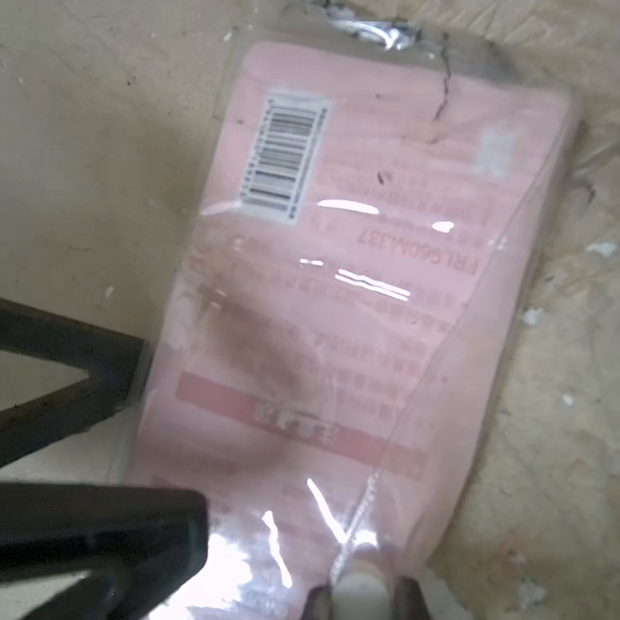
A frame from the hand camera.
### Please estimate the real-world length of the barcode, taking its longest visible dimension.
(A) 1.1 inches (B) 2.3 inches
A

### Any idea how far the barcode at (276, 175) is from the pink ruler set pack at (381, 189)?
1.0 inches

